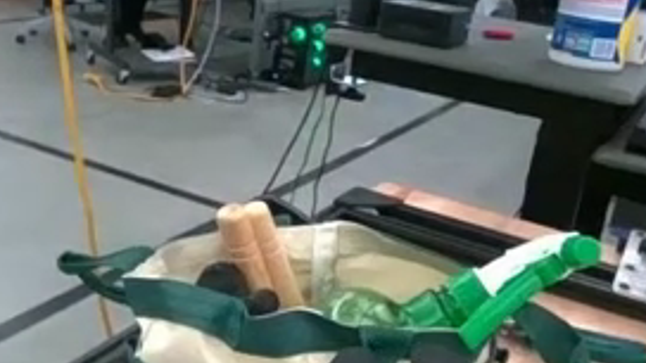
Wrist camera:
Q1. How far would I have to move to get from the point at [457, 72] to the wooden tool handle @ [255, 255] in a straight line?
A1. about 0.7 metres

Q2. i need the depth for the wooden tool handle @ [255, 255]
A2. about 0.4 metres

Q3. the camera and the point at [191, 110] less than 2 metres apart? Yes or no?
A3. no

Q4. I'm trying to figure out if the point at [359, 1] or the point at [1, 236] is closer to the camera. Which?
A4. the point at [359, 1]

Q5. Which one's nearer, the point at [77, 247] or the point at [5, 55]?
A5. the point at [77, 247]

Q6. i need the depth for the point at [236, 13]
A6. about 5.0 metres

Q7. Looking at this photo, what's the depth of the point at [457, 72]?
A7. about 1.1 metres

